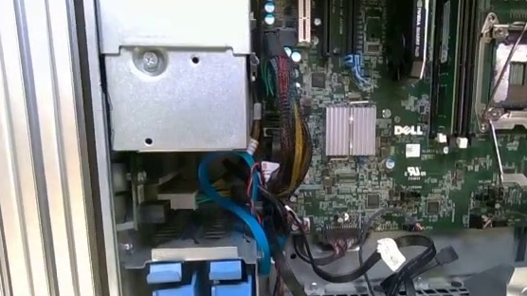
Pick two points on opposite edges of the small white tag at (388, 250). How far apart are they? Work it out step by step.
Actual size ≈ 2.1 cm
Edges: (381, 239), (399, 267)
Size in pixels = √((399 - 381)² + (267 - 239)²) = 33 px
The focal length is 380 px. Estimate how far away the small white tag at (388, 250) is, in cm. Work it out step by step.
Distance = focal length × actual size / size in pixels = 380 × 2.1 / 33 = 24.2 cm
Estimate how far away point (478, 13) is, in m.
0.317
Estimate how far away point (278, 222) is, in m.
0.259
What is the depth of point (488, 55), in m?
0.326
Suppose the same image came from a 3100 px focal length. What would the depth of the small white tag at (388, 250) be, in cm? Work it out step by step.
Distance = focal length × actual size / size in pixels = 3100 × 2.1 / 33 = 197.3 cm
